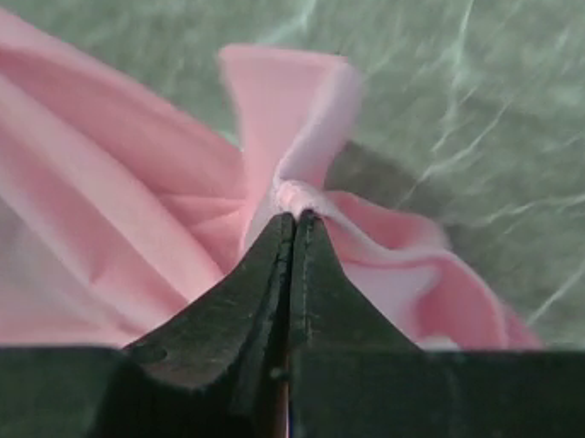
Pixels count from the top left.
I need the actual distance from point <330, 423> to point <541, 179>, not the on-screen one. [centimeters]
40.5
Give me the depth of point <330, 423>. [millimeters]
33
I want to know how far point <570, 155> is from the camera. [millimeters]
404
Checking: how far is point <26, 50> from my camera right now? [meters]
0.353
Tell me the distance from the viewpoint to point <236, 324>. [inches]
3.5
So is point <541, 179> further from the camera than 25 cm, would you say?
yes
